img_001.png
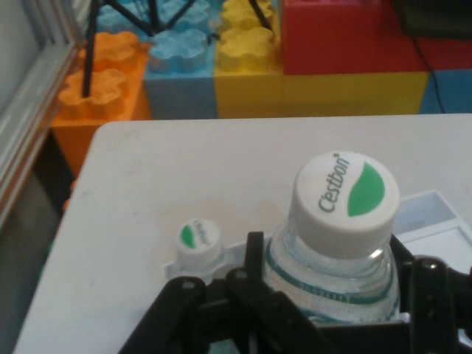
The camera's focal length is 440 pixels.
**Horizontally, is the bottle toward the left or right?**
Right.

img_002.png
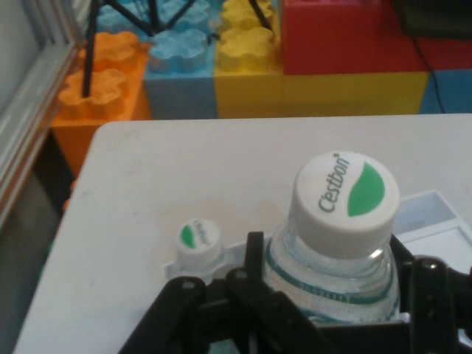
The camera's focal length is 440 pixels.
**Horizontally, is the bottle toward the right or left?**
Right.

